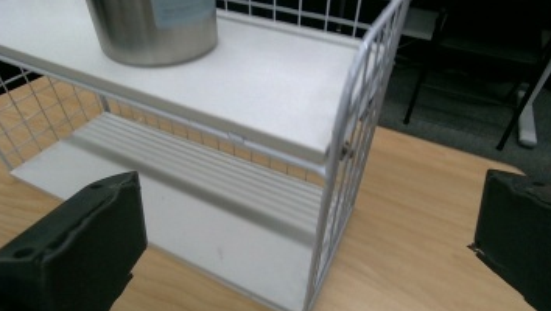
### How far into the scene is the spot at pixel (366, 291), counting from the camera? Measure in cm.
32.4 cm

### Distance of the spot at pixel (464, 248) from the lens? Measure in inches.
14.2 in

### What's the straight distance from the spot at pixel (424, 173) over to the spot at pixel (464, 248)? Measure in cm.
11.4 cm

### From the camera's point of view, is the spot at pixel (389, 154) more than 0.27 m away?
Yes

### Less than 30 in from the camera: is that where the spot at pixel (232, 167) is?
Yes

